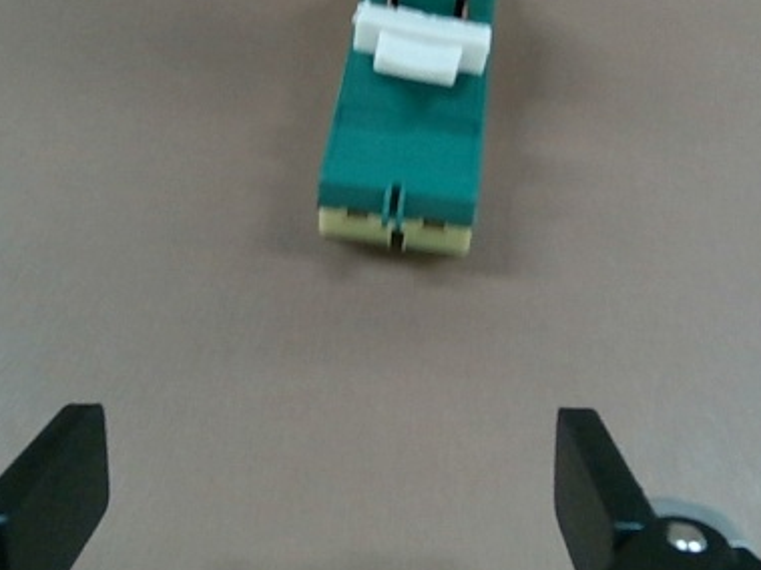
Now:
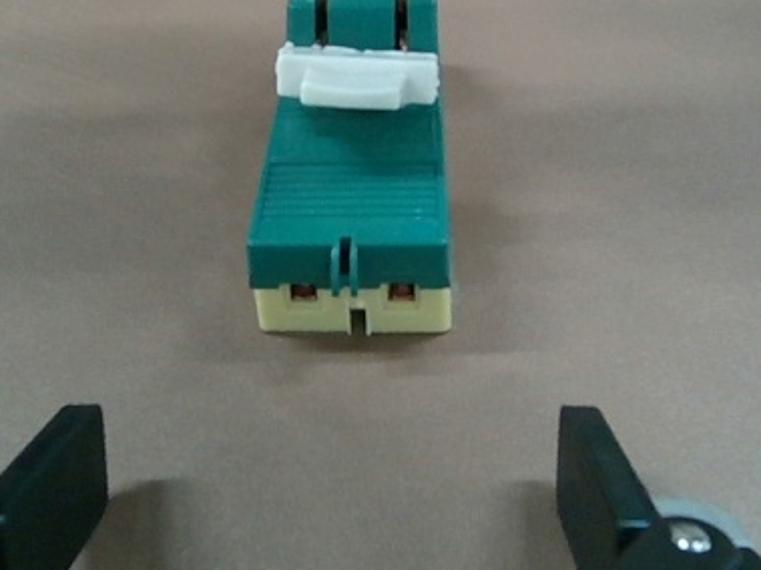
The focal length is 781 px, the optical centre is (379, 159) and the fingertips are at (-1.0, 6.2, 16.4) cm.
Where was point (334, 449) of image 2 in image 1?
[369, 337]
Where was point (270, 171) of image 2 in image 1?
[341, 113]
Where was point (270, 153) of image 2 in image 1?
[342, 94]
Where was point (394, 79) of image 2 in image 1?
[453, 55]
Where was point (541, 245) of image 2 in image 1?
[556, 186]
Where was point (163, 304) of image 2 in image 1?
[243, 200]
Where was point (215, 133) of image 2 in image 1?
[294, 37]
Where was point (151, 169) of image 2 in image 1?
[236, 68]
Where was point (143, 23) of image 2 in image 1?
out of view
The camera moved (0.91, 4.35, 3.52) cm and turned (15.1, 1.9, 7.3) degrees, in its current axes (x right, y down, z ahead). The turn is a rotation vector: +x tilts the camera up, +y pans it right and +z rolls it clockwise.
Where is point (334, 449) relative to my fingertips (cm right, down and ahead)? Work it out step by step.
In image 1: (369, 337)
Lens distortion: small
Corrected for the turn = (369, 337) rotated by (-15.1, -1.9, -7.3) degrees = (380, 574)
Parallax in y = 574 - 449 = 125 px
Pixels from centre = 574 - 159 = 415 px
Depth = (focal length * move down - pixels from centre * move ahead) / parallax = (781 * 4.35 - 415 * 3.52) / 125 = (3397.35 - 1460.8) / 125 = 1936.55 / 125 = 15.5 cm
Right of the camera = (x - centre x) * depth / focal length = (334 - 379) * 15.5 / 781 = -0.9 cm
Down from the camera = (y - centre y) * depth / focal length = (449 - 159) * 15.5 / 781 = 5.8 cm
From the fingertips = (right, down, depth) - fingertips = (-0.9, 5.8, 15.5) - (-1.0, 6.2, 16.4) = (0.1, -0.4, -0.9) cm
Would closing now pinch that exact spot? yes
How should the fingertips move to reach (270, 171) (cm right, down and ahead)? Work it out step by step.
In image 1: (341, 113)
Lens distortion: small
Corrected for the turn = (341, 113) rotated by (-15.1, -1.9, -7.3) degrees = (322, 328)
Parallax in y = 328 - 171 = 157 px
Pixels from centre = 328 - 159 = 169 px
Depth = (focal length * move down - pixels from centre * move ahead) / parallax = (781 * 4.35 - 169 * 3.52) / 157 = (3397.35 - 594.88) / 157 = 2802.47 / 157 = 17.9 cm
Right of the camera = (x - centre x) * depth / focal length = (270 - 379) * 17.9 / 781 = -2.5 cm
Down from the camera = (y - centre y) * depth / focal length = (171 - 159) * 17.9 / 781 = 0.3 cm
From the fingertips = (right, down, depth) - fingertips = (-2.5, 0.3, 17.9) - (-1.0, 6.2, 16.4) = (-1.5, -5.9, 1.5) cm
Would closing now pinch that exact spot? no
